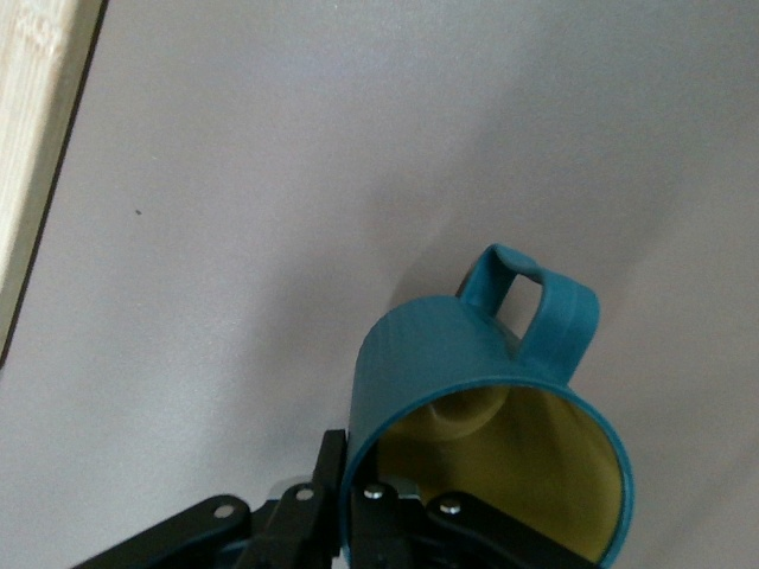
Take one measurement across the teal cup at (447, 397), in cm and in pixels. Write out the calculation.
Actual size ≈ 7.4 cm
Opposite edges: (354, 391), (594, 409)
Apparent size = sqrt((594 - 354)^2 + (409 - 391)^2) = 241 px
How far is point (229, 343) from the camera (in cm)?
23.5
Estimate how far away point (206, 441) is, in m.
0.254
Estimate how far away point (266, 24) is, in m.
0.191
